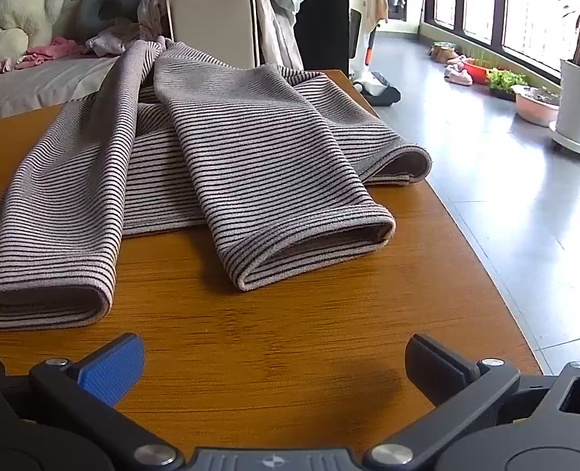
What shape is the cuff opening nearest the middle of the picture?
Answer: It is a long, flattened oval.
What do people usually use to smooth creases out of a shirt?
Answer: An iron
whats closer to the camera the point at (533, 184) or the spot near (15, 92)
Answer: The spot near (15, 92)
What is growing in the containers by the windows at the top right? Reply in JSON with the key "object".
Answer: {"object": "potted plants"}
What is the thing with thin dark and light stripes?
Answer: A striped long-sleeved garment
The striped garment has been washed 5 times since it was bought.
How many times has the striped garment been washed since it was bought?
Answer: 5 times
